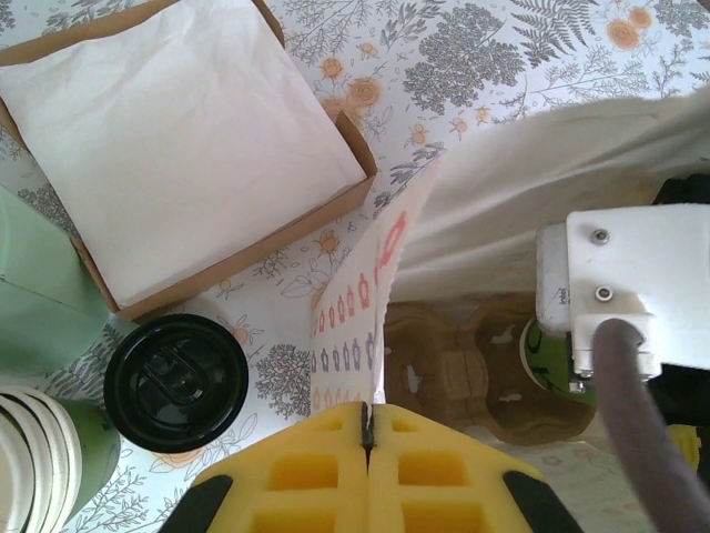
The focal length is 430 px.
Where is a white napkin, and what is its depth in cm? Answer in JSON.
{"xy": [179, 133], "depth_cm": 32.1}
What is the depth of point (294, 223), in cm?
31.5
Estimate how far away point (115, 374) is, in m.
0.277
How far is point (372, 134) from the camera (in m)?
0.401
